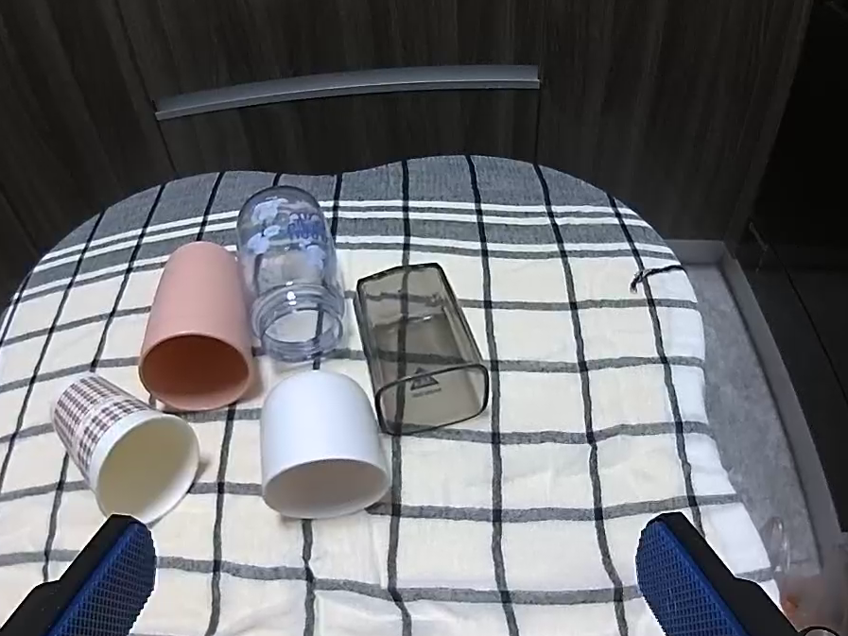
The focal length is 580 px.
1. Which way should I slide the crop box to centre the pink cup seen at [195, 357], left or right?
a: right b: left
b: left
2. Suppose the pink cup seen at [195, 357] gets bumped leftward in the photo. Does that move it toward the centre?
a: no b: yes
a: no
